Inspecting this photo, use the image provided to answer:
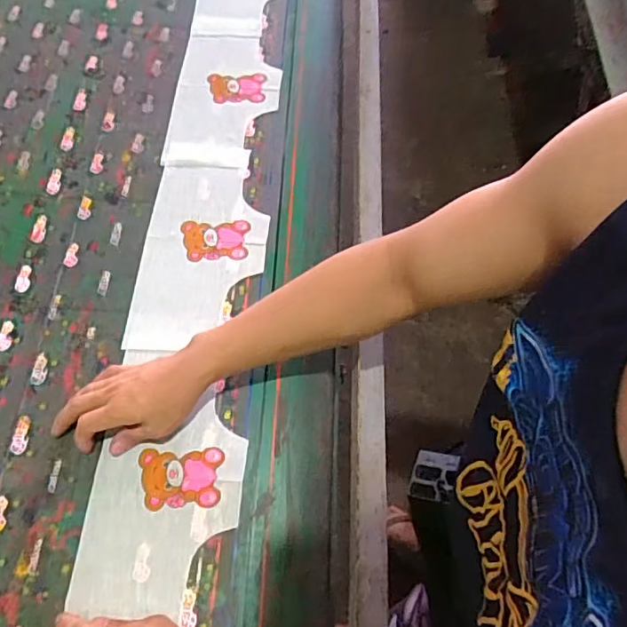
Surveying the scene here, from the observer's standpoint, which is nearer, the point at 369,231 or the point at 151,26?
the point at 369,231

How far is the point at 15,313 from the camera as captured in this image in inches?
25.33

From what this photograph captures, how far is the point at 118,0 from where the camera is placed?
87.9cm

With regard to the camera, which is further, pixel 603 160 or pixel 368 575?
pixel 368 575

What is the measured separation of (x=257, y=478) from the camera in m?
0.564

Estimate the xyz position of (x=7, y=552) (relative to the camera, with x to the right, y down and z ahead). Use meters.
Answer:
(-0.300, 0.234, 0.530)

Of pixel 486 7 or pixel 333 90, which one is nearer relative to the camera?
pixel 333 90

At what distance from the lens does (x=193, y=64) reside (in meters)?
0.825

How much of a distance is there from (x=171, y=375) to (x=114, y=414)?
69mm

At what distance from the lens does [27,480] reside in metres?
0.561

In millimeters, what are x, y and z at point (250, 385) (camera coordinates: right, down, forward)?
(-70, 81, 605)

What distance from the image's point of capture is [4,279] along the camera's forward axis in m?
0.662

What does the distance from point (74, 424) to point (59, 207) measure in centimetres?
30.5

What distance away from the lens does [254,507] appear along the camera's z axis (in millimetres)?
550

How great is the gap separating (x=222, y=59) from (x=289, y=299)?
1.630 feet

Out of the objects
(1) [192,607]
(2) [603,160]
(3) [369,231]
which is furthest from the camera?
(3) [369,231]

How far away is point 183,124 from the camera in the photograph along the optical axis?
0.768 metres

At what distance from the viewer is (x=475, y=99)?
1933mm

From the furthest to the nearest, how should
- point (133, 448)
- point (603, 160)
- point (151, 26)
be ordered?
1. point (151, 26)
2. point (133, 448)
3. point (603, 160)

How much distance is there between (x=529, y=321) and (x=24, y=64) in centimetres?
82.9

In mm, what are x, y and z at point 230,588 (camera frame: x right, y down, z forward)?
(-80, 264, 519)

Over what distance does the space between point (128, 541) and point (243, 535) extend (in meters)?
0.114

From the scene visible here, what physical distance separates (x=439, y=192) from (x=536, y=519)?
1.683 meters
